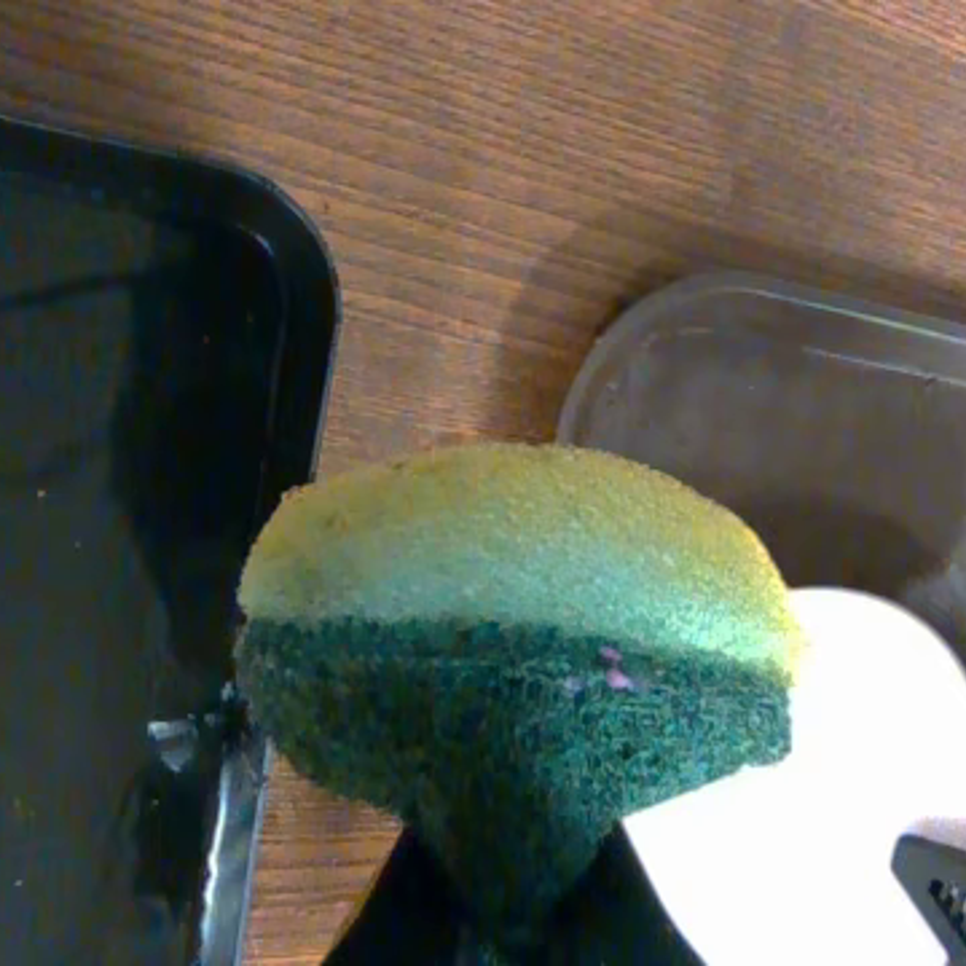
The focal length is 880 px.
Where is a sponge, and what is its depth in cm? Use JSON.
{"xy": [516, 653], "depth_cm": 7.4}
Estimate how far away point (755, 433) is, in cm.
25.2
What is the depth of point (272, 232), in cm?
19.8
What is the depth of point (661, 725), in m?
0.076
